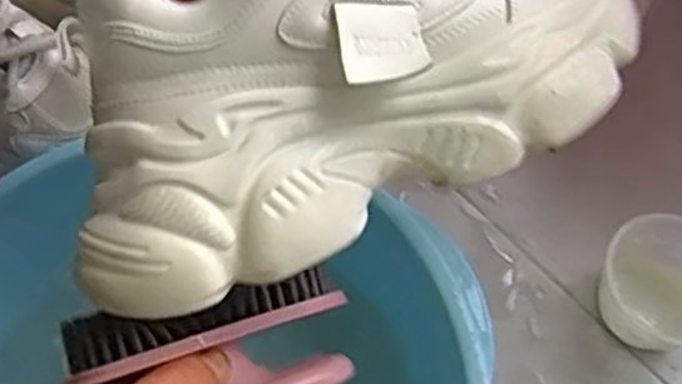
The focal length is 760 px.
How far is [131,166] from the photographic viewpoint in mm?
265

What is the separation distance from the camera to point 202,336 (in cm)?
28.1

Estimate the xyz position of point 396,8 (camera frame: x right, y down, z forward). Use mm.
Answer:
(21, -68, 272)

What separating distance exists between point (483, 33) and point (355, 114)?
0.193 ft

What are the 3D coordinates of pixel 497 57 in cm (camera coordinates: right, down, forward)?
(5.9, -5.1, 28.2)

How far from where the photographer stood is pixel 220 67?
266 mm

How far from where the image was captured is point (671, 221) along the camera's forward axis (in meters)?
0.459

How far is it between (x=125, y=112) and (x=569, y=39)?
170mm

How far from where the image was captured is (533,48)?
0.287 metres

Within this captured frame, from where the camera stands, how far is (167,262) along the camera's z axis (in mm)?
253

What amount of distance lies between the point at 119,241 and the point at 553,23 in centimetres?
18.0

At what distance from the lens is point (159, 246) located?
25.3 centimetres

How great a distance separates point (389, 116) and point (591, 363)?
0.276m

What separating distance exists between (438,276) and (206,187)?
0.169 metres

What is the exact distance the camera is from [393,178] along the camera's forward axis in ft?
0.920

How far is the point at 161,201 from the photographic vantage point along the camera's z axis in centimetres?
25.7

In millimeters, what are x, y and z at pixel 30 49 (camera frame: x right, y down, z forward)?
(-186, -87, 448)

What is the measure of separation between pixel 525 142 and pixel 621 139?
31.2 cm
